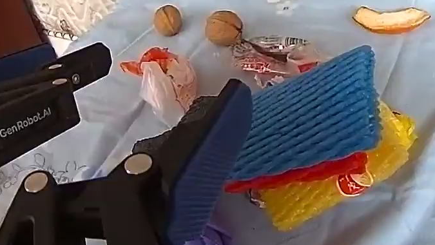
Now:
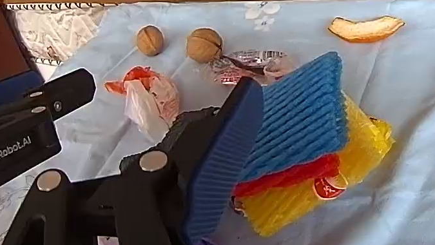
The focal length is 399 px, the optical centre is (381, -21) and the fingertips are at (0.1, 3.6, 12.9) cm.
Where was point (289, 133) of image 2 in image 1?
[319, 128]
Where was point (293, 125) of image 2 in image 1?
[323, 120]
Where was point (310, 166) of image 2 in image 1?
[339, 162]
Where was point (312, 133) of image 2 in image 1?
[344, 130]
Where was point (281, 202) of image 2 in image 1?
[302, 197]
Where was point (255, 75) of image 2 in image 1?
[276, 62]
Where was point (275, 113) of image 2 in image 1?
[303, 106]
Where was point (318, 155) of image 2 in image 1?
[350, 152]
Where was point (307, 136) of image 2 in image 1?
[338, 132]
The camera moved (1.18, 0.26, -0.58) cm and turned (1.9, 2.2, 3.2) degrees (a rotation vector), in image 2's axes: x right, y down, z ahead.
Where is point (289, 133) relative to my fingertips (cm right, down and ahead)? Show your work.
In image 1: (319, 128)
Lens distortion: too large to triangulate
Depth by eye ≈ 16.5 cm
Right of the camera ≈ -4.1 cm
Down from the camera ≈ 6.9 cm
From the fingertips = (right, down, depth) − fingertips = (-4.1, 6.9, 16.5) − (0.1, 3.6, 12.9) = (-4.2, 3.3, 3.6) cm
Would the fingertips close on that exact spot? no
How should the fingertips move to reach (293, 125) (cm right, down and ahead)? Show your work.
In image 1: (323, 120)
Lens distortion: too large to triangulate
Depth by eye ≈ 16.7 cm
Right of the camera ≈ -4.0 cm
Down from the camera ≈ 6.5 cm
From the fingertips = (right, down, depth) − fingertips = (-4.0, 6.5, 16.7) − (0.1, 3.6, 12.9) = (-4.1, 2.9, 3.8) cm
Would the fingertips close on that exact spot? no
